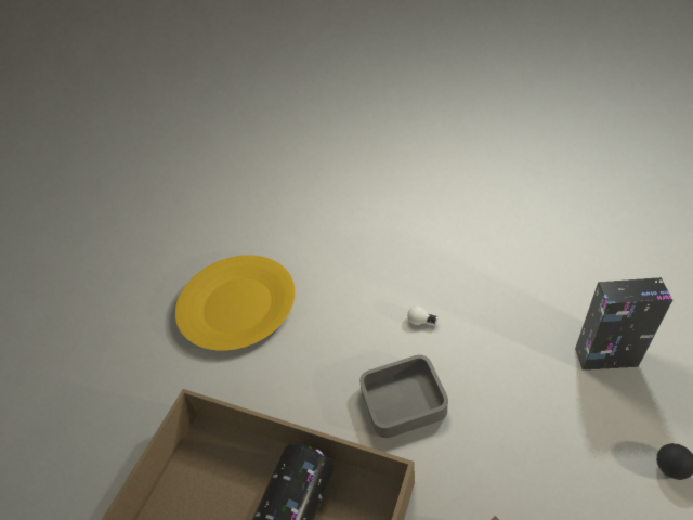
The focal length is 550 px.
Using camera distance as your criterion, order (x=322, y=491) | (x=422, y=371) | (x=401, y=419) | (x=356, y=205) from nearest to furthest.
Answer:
(x=322, y=491)
(x=401, y=419)
(x=422, y=371)
(x=356, y=205)

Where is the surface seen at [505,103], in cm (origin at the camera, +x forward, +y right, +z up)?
(145.4, 41.8, 41.2)

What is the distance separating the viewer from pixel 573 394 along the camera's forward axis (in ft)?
2.889

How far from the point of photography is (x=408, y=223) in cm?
118.6

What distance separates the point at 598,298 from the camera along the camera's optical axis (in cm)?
81.3

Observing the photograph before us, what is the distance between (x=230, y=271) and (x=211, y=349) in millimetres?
197

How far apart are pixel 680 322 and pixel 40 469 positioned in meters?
1.095

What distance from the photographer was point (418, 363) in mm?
929

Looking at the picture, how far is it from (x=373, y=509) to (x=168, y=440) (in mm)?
331

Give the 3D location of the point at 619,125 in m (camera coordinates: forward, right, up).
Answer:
(1.338, 0.663, 0.327)

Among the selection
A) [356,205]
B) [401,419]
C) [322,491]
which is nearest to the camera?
[322,491]

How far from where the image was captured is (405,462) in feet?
2.496

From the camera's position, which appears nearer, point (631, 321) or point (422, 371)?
point (631, 321)

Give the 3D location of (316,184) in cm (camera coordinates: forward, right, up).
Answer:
(131.0, -7.1, 17.8)

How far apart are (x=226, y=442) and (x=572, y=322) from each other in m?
0.624

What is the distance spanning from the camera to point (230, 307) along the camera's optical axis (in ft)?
3.532

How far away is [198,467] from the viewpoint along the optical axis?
0.863m

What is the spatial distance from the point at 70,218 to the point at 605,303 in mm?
1174

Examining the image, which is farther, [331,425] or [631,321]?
[331,425]

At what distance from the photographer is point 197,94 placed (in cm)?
166.0

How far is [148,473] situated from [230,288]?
0.391 m

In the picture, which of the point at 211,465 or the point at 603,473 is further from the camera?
the point at 211,465

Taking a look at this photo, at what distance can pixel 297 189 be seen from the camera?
130.7 centimetres
